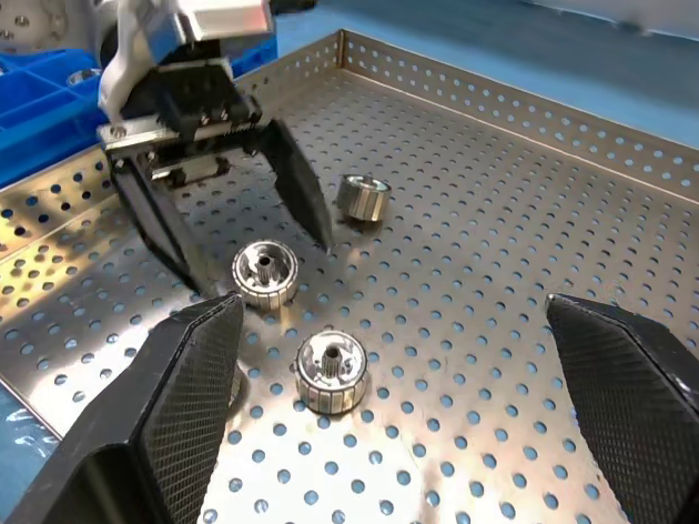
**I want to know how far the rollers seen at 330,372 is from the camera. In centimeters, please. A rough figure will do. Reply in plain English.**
Along the camera's viewing axis, the rollers seen at 330,372 is 20 cm out.

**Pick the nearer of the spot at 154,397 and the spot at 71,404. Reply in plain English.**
Of the spot at 154,397 and the spot at 71,404, the lower depth value goes to the spot at 154,397.

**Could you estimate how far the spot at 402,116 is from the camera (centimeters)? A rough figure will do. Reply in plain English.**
The camera sees the spot at 402,116 at a depth of 42 cm.

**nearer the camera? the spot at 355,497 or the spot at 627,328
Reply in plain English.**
Depth-wise, of the spot at 355,497 and the spot at 627,328, the nearer is the spot at 627,328.

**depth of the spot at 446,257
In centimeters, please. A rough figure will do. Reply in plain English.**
The spot at 446,257 is at a depth of 30 cm.

